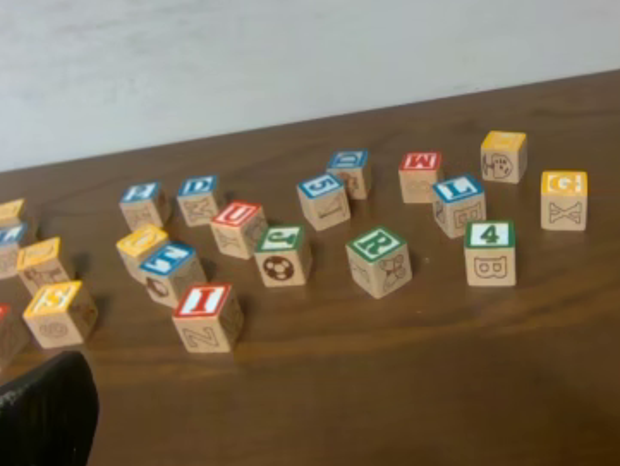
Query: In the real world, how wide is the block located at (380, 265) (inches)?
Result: 1.6 inches.
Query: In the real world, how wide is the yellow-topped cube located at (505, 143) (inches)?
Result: 1.4 inches.
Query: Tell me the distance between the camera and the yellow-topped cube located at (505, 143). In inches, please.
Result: 17.5 inches.
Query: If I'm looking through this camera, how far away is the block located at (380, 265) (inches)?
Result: 13.7 inches.
